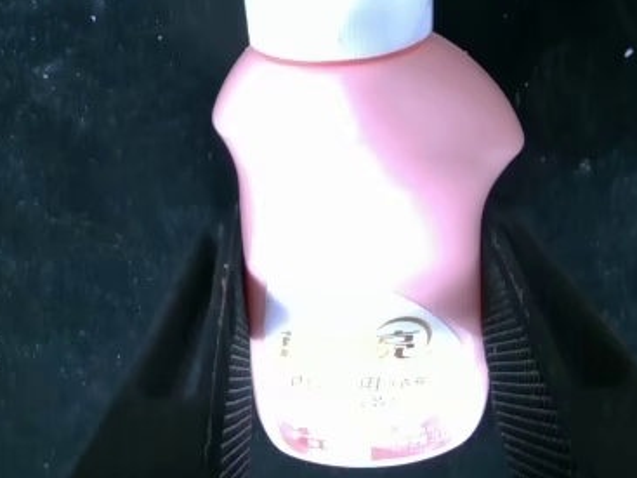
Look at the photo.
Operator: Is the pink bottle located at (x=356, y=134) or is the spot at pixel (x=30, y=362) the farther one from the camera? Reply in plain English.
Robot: Between the spot at pixel (x=30, y=362) and the pink bottle located at (x=356, y=134), the one that lies farther from the camera is the spot at pixel (x=30, y=362).
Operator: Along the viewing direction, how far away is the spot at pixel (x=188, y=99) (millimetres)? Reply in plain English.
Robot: The spot at pixel (x=188, y=99) lies at roughly 107 mm from the camera.
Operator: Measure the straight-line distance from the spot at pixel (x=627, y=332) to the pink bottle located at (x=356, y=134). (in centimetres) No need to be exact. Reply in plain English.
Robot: The spot at pixel (x=627, y=332) and the pink bottle located at (x=356, y=134) sit about 12 cm from each other.
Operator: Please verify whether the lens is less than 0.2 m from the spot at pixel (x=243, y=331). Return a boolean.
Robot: True
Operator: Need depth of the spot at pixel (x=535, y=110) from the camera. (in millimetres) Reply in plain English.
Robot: The spot at pixel (x=535, y=110) appears at a camera distance of 115 mm.
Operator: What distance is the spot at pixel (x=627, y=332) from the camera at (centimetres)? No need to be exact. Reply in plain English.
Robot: The depth of the spot at pixel (x=627, y=332) is 16 cm.
